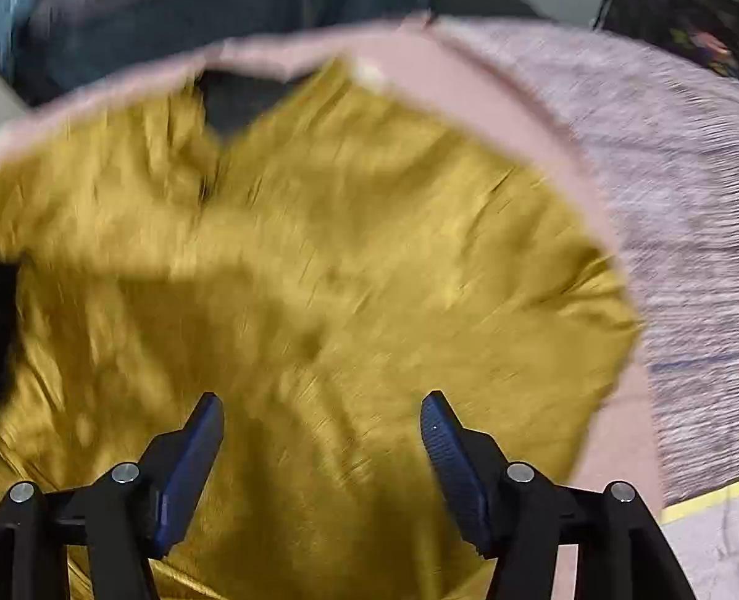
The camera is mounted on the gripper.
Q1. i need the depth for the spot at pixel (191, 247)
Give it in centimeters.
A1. 21.2

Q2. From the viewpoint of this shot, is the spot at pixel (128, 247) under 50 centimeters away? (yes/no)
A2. Yes

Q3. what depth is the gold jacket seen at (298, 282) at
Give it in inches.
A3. 7.4

